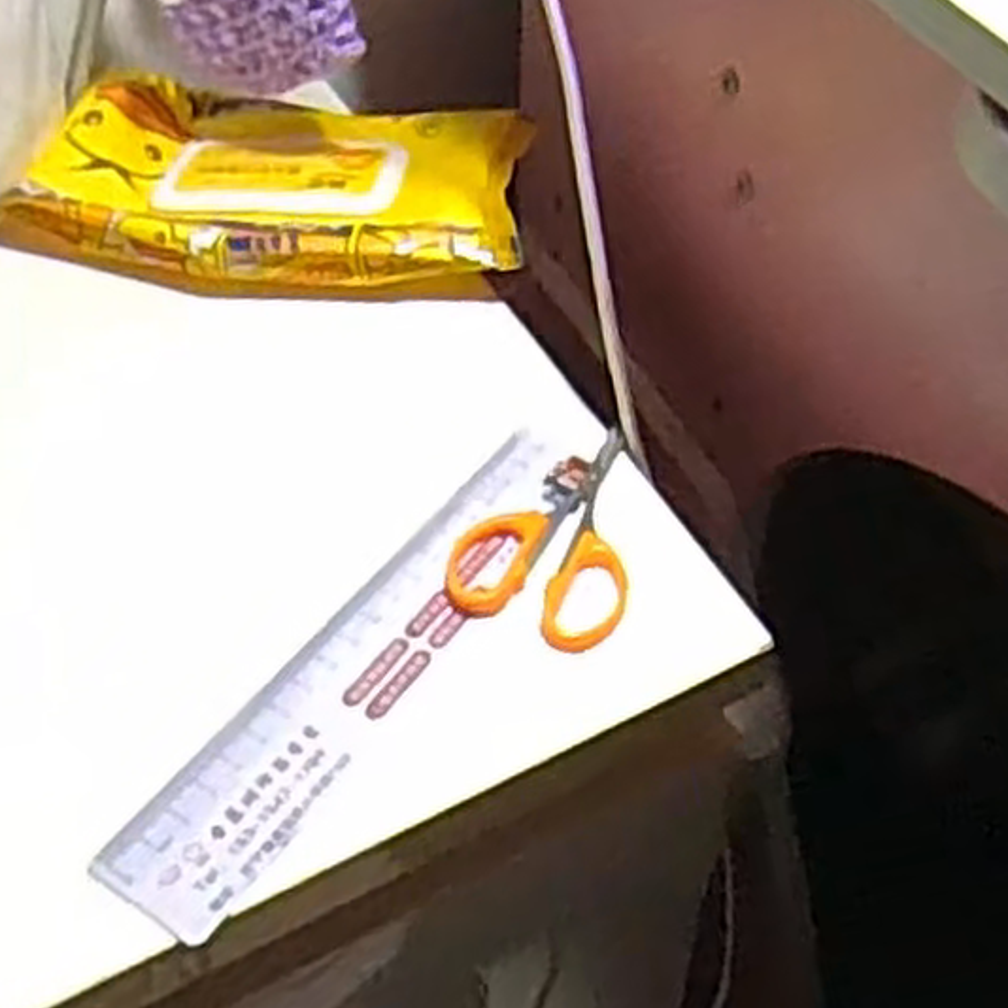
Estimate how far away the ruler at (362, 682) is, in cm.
42.2
